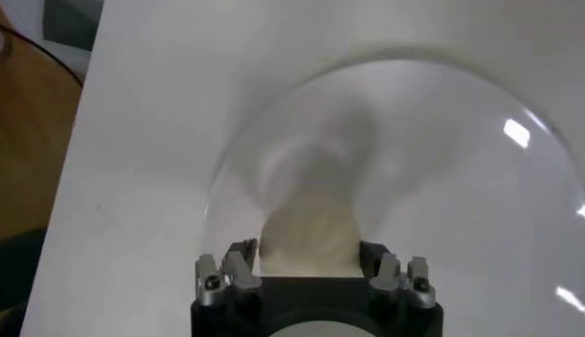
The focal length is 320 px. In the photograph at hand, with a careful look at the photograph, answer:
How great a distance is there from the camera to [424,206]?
0.871 ft

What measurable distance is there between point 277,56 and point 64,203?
0.740 ft

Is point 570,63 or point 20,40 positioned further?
point 20,40

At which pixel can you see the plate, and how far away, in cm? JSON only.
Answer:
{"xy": [460, 188], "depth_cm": 26.4}

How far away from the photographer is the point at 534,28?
26.4cm

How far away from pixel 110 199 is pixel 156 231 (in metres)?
0.049

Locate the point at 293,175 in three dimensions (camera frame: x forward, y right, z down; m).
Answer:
(0.260, 0.001, 0.006)

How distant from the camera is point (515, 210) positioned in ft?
0.860

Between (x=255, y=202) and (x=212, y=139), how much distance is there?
0.067m

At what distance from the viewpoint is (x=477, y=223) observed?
26.5cm

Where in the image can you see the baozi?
(307, 225)

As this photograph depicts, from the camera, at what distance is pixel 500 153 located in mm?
257

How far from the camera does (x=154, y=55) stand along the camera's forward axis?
0.270m

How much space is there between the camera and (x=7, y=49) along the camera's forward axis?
1.023 meters

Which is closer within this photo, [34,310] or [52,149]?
[34,310]

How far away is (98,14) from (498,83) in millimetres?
893

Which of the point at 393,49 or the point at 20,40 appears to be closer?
the point at 393,49

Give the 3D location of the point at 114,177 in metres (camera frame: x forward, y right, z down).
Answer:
(0.272, -0.155, 0.008)

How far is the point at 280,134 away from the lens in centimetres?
25.0
